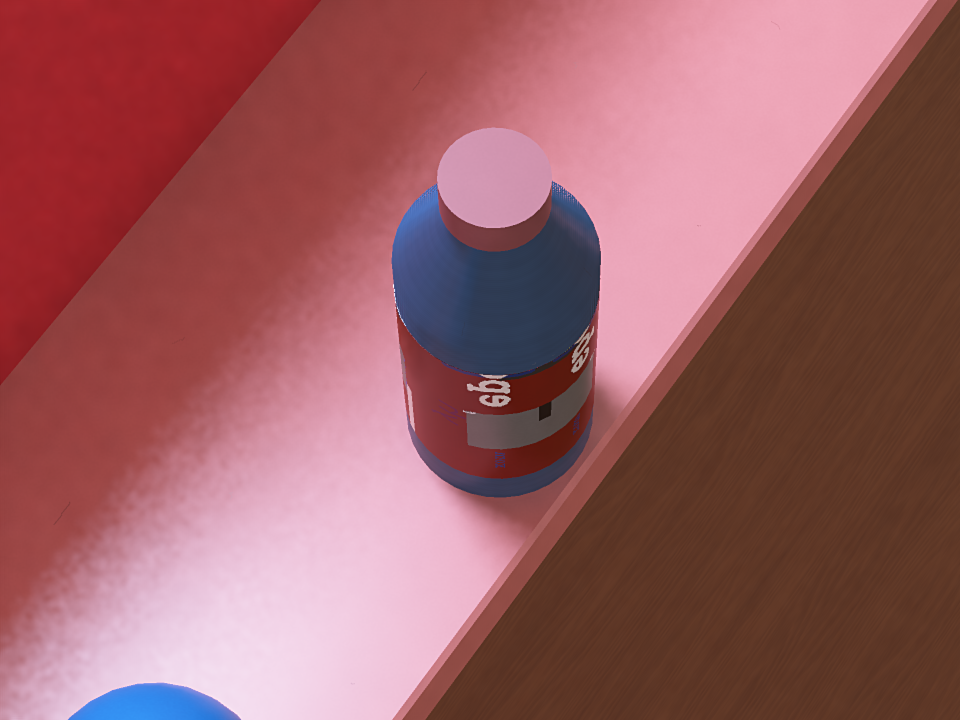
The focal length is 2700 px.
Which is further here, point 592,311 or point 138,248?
point 138,248

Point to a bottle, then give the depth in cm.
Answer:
(497,318), 72.5 cm

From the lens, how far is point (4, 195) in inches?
30.57

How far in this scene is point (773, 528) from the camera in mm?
1684

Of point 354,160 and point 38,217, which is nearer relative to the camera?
point 38,217

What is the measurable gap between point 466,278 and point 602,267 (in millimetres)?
145

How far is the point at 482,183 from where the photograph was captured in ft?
2.305

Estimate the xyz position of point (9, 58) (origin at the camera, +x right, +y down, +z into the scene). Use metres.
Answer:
(-0.128, -0.082, 0.735)

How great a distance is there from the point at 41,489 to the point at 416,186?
15.5 centimetres

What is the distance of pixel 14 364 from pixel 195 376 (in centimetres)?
5.7

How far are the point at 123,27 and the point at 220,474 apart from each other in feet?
0.463

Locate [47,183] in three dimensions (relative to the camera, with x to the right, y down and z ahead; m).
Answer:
(-0.128, -0.052, 0.797)

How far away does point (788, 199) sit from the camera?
869 mm

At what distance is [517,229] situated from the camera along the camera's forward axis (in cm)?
70.0

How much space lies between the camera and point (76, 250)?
83.9 cm

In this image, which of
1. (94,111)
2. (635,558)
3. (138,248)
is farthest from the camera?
(635,558)

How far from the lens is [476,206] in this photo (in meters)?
0.700

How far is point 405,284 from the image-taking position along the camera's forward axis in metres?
0.736
